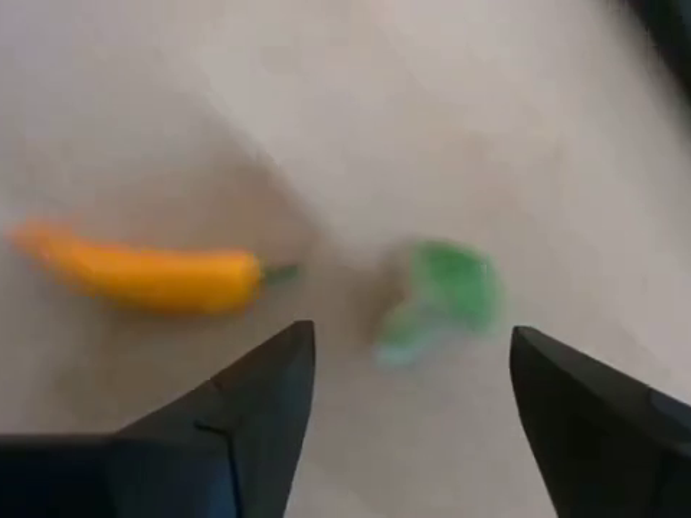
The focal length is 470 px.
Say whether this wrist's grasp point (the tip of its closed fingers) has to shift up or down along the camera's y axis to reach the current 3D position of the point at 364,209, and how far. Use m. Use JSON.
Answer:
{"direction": "up", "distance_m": 0.032}

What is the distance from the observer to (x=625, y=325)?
14.4cm

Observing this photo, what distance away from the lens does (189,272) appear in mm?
103

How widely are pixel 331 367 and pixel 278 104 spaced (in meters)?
0.07

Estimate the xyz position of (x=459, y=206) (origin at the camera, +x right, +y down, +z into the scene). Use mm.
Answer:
(32, -15, 128)

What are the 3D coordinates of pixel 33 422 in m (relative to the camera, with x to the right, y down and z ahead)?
(-0.072, 0.038, 0.112)

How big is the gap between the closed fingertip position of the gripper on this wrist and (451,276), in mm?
23

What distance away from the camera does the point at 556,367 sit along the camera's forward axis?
0.268 ft

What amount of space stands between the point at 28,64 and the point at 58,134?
0.60 inches

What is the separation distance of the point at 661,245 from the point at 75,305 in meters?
0.17

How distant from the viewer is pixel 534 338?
9.5cm

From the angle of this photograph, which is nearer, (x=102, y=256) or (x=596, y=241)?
(x=102, y=256)

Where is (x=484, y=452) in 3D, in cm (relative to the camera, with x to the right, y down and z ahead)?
(4.2, 5.8, 13.8)

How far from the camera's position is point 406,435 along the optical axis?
0.13 m

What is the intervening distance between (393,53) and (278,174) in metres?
0.04

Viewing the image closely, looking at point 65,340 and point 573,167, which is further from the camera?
point 573,167

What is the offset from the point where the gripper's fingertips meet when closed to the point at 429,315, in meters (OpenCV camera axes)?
(0.006, -0.003, 0.020)

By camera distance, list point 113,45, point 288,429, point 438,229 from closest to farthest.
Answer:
point 288,429 < point 113,45 < point 438,229

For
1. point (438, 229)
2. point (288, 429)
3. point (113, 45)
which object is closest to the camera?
point (288, 429)

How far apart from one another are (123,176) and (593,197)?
0.13 m

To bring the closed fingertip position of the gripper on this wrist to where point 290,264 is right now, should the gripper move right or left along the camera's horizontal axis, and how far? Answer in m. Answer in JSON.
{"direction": "left", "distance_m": 0.031}

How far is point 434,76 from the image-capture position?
12.3cm

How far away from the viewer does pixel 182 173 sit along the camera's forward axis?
113mm

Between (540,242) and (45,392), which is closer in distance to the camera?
(45,392)

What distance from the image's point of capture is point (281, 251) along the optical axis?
11.9cm

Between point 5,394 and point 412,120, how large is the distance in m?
0.12

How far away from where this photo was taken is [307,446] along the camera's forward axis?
0.13 m
